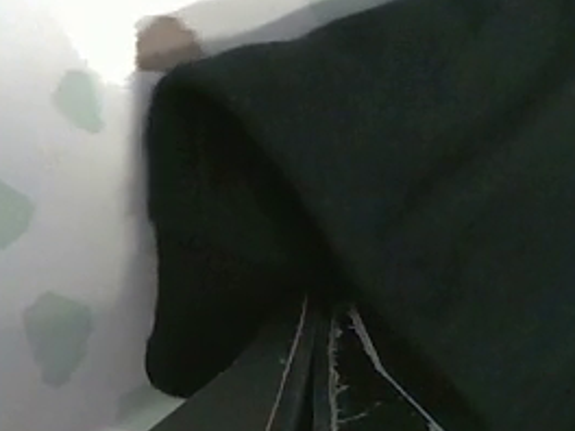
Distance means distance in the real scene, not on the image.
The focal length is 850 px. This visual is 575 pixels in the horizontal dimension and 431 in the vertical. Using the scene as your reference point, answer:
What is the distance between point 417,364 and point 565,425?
51mm

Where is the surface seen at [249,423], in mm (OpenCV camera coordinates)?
(-4, 22, 90)

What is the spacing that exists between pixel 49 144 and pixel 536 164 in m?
0.081

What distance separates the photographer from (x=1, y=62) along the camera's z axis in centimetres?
11.3

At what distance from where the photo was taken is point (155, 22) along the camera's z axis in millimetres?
119

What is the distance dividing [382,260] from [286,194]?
0.071 feet

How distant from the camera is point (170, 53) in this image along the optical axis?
0.401 feet

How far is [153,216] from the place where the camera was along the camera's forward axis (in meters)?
0.130

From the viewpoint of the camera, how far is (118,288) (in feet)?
0.443

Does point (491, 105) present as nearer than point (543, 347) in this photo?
Yes

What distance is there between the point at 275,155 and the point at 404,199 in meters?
0.025

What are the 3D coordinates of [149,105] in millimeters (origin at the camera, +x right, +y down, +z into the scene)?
(-20, -16, 124)

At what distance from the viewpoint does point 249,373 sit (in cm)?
10.5

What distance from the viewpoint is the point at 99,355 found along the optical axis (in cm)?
13.9

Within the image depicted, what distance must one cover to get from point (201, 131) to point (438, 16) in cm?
4.2

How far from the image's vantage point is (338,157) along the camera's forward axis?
0.131 meters

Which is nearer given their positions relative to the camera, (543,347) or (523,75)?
(523,75)

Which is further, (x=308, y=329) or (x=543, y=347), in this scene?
(x=543, y=347)

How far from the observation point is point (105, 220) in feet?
0.424

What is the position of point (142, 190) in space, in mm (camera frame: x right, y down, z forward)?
(-21, -4, 130)

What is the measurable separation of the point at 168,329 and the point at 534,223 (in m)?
0.068
